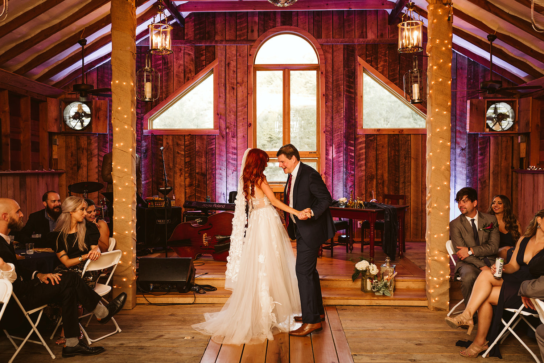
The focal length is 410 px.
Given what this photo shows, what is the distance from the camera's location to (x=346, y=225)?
22.8 ft

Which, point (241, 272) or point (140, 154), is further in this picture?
point (140, 154)

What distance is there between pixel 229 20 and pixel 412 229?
18.3 feet

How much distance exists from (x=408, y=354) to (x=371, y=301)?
1.39 meters

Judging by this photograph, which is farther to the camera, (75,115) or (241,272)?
(75,115)

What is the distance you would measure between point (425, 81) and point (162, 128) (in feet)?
18.1

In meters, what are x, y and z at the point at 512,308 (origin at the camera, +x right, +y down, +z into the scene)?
(2.04, 1.08, 3.51)

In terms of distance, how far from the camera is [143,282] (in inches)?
200

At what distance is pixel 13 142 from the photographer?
6945 mm

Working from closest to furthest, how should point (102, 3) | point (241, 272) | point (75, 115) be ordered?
point (241, 272) → point (102, 3) → point (75, 115)

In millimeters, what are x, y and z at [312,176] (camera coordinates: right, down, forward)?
(390, -44, 3992)

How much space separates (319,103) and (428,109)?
3662 mm

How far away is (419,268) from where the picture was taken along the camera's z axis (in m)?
5.96

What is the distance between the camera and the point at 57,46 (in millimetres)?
6730

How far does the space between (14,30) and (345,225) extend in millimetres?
5702

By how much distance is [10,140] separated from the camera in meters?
6.86

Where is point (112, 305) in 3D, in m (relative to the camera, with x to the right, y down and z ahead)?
(-1.55, 1.20, 4.02)

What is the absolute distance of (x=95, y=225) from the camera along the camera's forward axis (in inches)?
166

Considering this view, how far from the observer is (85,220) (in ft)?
13.6

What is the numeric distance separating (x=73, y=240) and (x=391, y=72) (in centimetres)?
667

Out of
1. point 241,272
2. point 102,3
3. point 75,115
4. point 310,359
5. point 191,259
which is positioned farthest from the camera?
point 75,115

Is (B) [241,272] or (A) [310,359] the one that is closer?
(A) [310,359]

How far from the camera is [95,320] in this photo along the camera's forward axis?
445 centimetres
